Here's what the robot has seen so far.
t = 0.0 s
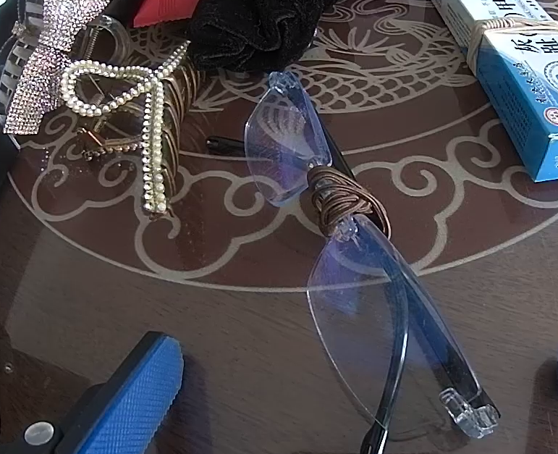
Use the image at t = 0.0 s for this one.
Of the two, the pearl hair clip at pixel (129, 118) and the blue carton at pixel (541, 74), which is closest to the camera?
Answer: the blue carton
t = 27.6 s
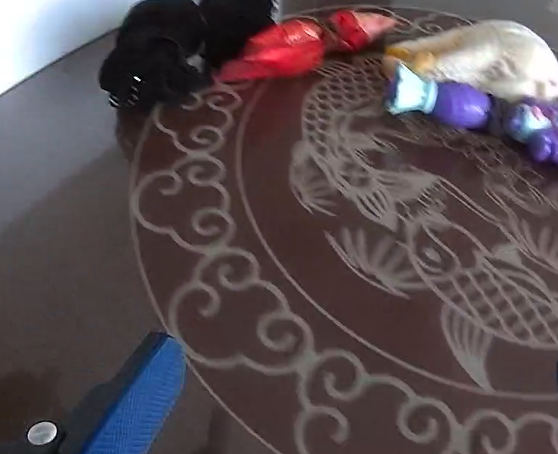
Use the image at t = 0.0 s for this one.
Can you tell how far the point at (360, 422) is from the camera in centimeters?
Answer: 10.4 cm
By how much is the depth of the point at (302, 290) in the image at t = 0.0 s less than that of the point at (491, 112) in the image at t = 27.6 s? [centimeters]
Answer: 6.5 cm
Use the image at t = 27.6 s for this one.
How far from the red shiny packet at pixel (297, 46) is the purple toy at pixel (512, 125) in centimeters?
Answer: 11.7 cm
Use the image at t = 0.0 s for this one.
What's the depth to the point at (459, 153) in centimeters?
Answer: 14.6 cm
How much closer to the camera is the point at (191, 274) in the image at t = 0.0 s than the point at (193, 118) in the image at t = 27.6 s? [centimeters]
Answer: 8.4 cm
